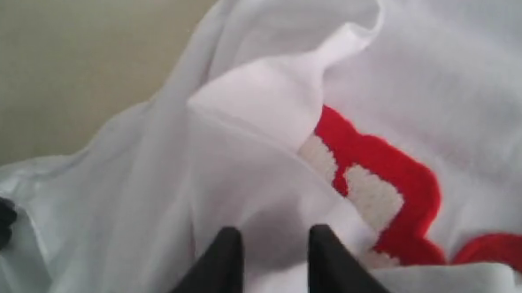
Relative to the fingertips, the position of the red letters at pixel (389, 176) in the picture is higher.
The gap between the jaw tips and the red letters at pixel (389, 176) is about 6 centimetres.
